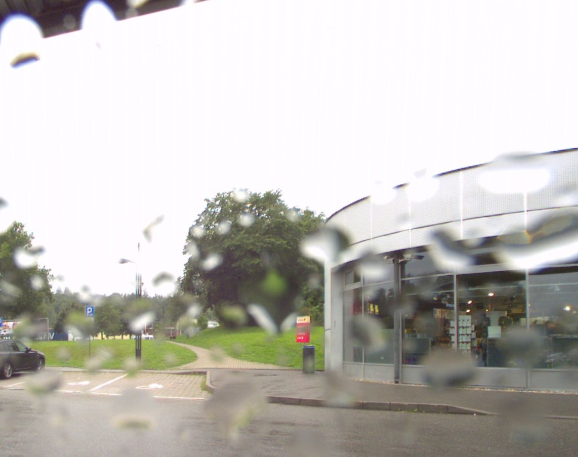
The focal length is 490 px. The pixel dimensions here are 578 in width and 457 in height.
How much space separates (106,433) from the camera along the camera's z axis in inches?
271

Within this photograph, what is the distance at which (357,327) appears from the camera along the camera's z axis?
17696 mm

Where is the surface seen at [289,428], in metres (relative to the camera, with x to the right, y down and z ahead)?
(0.04, 3.15, 7.74)

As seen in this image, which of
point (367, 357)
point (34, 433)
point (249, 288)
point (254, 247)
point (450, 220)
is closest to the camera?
point (34, 433)

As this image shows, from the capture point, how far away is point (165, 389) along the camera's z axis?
13.5 meters

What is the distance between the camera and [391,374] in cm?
1481

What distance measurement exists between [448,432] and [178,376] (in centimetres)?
1177

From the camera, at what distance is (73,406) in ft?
33.1

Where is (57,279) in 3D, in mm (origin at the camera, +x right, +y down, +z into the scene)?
(-25481, 4953, 50817)

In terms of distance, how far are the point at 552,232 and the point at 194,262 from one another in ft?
110

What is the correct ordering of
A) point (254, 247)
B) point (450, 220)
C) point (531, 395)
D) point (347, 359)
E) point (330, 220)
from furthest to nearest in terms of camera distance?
point (254, 247) > point (330, 220) > point (347, 359) > point (450, 220) > point (531, 395)

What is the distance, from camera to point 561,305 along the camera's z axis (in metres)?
21.9

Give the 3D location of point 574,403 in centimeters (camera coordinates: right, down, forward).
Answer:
(558, 355, 1110)

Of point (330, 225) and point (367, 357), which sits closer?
point (367, 357)

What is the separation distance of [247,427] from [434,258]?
10.1m

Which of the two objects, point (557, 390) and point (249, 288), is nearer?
point (557, 390)

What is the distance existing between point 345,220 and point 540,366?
262 inches

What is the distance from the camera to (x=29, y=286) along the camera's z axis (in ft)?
155

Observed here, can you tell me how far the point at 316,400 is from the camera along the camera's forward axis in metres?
10.5

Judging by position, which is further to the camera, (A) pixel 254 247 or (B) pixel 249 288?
(B) pixel 249 288

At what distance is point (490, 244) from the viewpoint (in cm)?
1394

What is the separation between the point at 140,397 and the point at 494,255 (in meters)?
10.8

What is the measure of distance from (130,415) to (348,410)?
438 cm
